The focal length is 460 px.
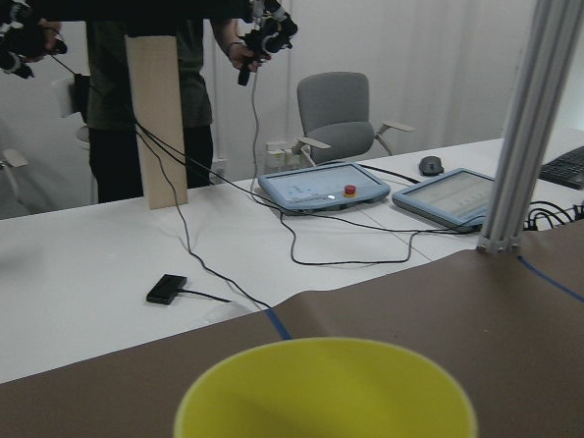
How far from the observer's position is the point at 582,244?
76.0cm

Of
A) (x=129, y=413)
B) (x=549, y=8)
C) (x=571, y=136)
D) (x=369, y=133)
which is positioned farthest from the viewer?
(x=369, y=133)

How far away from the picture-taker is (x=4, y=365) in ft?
2.048

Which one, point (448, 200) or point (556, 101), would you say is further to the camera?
point (448, 200)

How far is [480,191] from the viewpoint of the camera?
114.9cm

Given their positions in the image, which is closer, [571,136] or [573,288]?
[573,288]

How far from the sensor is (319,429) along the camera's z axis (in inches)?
6.20

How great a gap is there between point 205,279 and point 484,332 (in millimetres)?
481

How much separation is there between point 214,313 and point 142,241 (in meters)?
0.295

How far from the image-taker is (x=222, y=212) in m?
1.092

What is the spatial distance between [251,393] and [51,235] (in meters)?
0.951

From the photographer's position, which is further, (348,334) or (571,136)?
(571,136)

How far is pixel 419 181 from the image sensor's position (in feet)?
4.165

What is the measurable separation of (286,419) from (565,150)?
1.681 metres

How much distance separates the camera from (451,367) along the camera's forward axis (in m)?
0.509

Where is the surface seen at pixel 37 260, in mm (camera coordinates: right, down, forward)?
(-493, 81, 876)

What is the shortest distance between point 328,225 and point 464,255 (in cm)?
37.2

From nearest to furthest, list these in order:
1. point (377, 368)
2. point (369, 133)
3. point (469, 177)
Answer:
point (377, 368)
point (469, 177)
point (369, 133)

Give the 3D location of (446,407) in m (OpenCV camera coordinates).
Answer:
(0.051, 0.062, 0.151)

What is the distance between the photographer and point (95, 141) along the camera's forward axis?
1155 mm

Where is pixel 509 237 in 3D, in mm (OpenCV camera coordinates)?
(343, 29, 721)

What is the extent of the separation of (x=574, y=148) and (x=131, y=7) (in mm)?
1415

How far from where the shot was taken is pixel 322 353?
0.160 meters
